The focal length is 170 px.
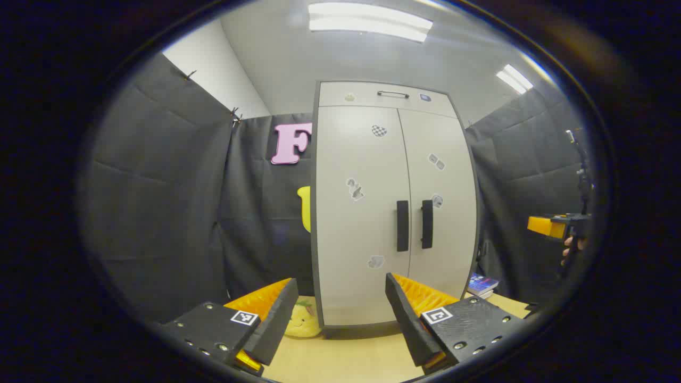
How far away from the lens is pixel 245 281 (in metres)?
0.777

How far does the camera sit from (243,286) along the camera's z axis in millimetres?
770

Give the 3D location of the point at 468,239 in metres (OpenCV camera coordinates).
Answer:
(0.423, 0.168, 0.418)

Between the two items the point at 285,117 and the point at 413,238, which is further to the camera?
the point at 285,117

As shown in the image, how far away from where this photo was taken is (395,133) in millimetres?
455

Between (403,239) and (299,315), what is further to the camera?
(299,315)

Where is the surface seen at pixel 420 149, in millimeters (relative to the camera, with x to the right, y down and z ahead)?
(240, -148, 450)

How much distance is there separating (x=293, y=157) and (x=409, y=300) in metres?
0.973

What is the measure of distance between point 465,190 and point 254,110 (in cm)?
227.7

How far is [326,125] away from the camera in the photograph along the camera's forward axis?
45.8 centimetres

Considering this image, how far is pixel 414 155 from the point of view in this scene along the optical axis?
0.447 m

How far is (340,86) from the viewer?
48.8cm

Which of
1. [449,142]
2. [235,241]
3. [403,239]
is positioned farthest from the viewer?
[235,241]

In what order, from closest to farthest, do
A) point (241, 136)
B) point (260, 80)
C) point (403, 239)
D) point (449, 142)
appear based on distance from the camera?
point (403, 239), point (449, 142), point (241, 136), point (260, 80)

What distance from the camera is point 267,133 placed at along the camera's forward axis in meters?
0.952

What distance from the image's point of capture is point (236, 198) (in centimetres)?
84.1

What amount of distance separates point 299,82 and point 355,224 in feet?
7.107

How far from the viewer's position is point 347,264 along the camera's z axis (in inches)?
16.42

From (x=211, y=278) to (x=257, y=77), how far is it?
2.321m

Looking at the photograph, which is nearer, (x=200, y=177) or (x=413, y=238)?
(x=413, y=238)

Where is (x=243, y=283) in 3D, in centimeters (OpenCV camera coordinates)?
(-57.3, 61.1, 77.2)

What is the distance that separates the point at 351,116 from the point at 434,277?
2.027 feet

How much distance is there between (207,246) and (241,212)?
301 mm
